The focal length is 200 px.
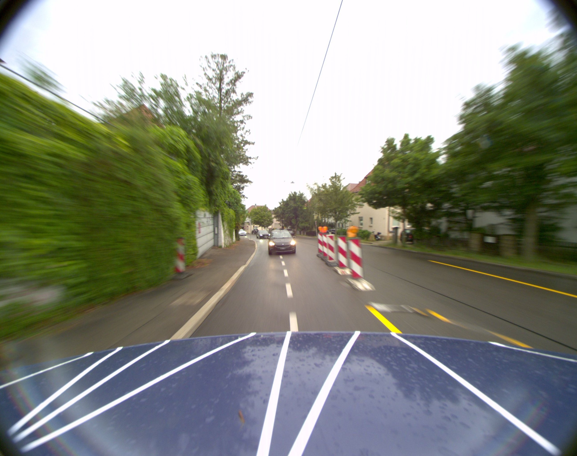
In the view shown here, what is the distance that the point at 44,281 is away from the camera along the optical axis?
10.00 ft

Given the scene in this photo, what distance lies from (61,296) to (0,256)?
1093 millimetres

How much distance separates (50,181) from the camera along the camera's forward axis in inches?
123

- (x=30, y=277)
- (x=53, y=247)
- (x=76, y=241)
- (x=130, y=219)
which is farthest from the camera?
(x=130, y=219)

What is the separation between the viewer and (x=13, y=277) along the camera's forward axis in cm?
274

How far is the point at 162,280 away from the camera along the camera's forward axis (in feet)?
17.0

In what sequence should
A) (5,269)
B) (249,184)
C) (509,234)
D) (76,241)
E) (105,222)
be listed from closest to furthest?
(5,269), (76,241), (105,222), (509,234), (249,184)

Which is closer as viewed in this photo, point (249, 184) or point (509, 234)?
point (509, 234)

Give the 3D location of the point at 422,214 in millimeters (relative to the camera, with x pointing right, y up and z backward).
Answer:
(9350, 1122, -14231)

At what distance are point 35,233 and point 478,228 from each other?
20.4 m

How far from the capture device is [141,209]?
4360 millimetres

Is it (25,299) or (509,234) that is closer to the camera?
(25,299)

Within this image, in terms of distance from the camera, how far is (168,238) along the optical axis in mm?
5276

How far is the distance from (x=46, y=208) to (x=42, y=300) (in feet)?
4.69

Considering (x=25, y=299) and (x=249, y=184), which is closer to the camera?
(x=25, y=299)

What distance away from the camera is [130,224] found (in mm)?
4198

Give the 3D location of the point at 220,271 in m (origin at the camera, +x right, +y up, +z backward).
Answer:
(-2.62, -1.55, -7.63)

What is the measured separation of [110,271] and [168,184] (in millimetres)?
3020

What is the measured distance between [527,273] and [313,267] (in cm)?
691

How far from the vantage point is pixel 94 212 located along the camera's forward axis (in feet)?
11.9

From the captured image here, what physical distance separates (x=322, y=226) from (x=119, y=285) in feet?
139

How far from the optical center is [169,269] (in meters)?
5.59

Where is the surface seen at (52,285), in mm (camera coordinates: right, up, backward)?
(-3720, -871, -3181)
